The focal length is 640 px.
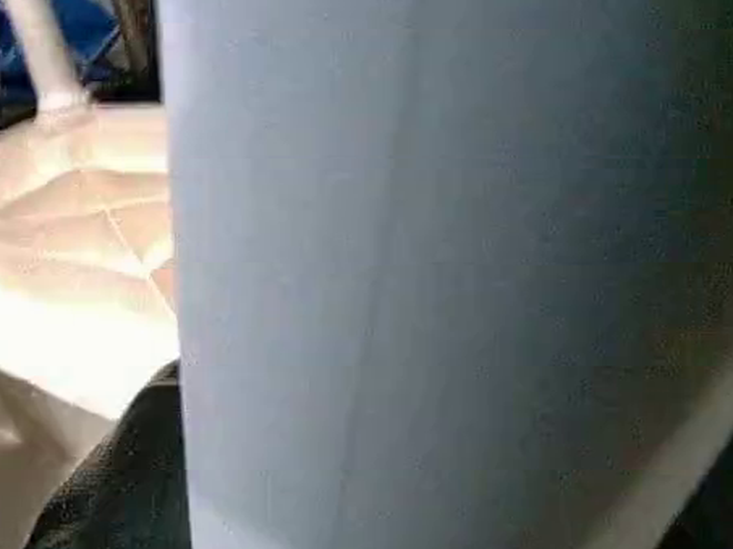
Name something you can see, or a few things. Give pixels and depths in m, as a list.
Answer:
- leg [436,331]: 0.047 m

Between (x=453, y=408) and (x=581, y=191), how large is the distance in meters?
0.019

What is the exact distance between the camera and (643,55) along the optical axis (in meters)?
0.039

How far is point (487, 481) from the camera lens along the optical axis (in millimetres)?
52

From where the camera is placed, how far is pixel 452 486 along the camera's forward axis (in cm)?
5.2

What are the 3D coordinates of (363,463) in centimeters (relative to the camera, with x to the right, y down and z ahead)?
(0.0, 1.6, 5.3)

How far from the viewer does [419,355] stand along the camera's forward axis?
48 mm

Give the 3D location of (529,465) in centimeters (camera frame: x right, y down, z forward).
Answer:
(1.3, 1.5, 5.1)

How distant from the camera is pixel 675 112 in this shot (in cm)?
4.0

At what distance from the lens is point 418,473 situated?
2.05 inches

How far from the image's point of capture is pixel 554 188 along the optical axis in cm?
4.1

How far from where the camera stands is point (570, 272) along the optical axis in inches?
1.72
